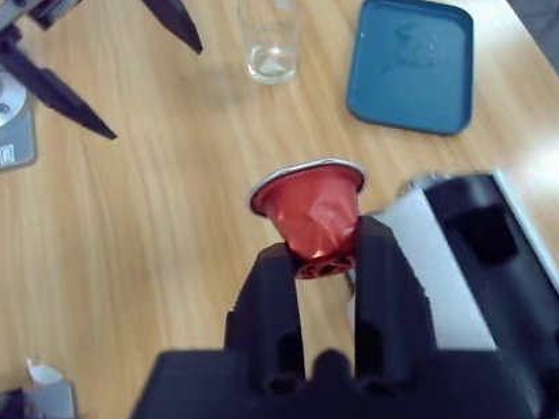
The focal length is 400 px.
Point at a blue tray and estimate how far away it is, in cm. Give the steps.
Position in the image: (413, 67)
Opposite edges: (354, 54), (472, 74)
Size in the image = √((472 − 354)² + (74 − 54)²) = 120 px
Actual size ≈ 16.9 cm
Distance from the camera = focal length × actual size ÷ size in the image = 400 × 16.9 ÷ 120 = 56.3 cm
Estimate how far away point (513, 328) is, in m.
0.21
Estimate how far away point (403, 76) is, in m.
0.56
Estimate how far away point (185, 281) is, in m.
0.43
